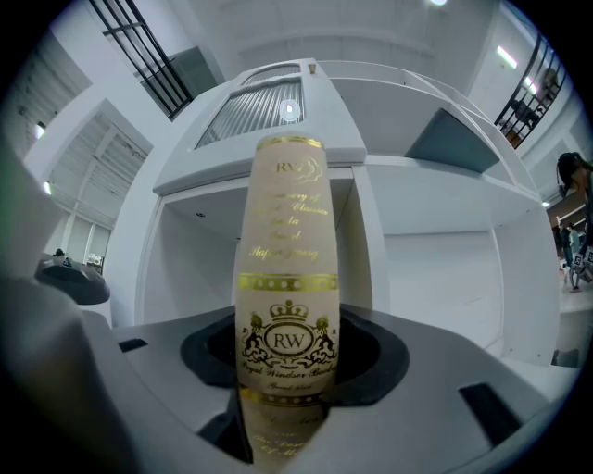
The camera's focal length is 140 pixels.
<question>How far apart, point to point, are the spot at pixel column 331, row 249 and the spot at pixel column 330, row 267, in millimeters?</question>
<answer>about 10 mm</answer>
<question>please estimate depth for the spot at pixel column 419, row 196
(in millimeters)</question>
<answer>about 164 mm</answer>
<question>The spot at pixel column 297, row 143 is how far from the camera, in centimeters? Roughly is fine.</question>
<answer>about 8 cm</answer>
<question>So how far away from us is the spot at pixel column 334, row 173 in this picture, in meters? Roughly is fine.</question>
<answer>about 0.13 m</answer>
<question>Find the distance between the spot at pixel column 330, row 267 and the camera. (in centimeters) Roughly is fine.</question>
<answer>about 7 cm</answer>
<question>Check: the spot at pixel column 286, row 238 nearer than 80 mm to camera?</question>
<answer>yes</answer>
